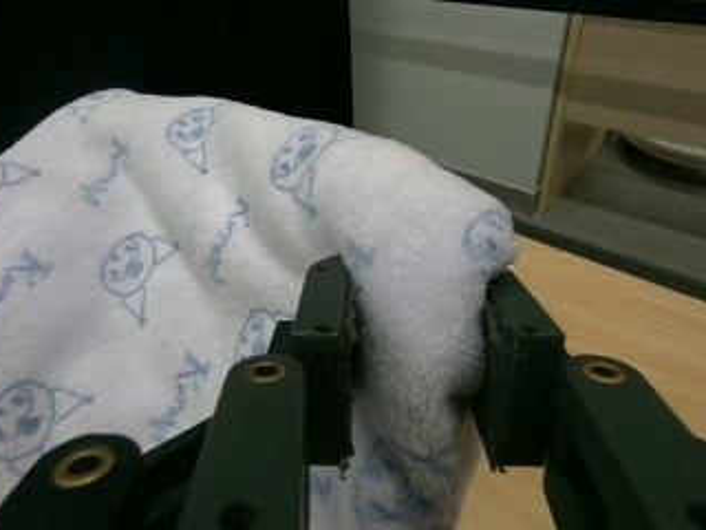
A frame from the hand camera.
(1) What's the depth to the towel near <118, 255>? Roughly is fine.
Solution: 0.14 m.
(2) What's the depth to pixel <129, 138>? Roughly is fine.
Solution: 0.15 m.
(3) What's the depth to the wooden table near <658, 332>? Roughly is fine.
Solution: 0.39 m.
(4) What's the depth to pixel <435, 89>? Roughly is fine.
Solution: 1.45 m.
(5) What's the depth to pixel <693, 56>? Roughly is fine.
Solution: 1.06 m.
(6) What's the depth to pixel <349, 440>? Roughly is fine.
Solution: 0.08 m.
